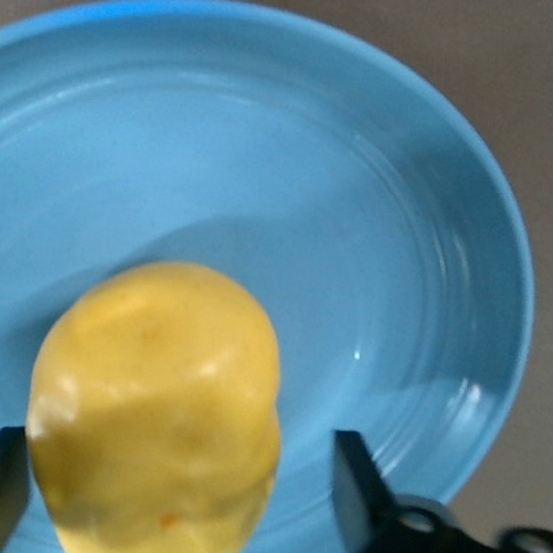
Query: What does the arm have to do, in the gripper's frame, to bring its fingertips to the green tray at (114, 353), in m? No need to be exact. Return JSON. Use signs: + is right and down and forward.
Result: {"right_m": null, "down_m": null, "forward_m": null}
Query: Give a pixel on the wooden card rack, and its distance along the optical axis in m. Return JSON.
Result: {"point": null, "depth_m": null}
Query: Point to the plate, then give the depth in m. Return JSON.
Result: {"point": [192, 138], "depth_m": 0.14}
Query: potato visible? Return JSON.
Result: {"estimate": true}
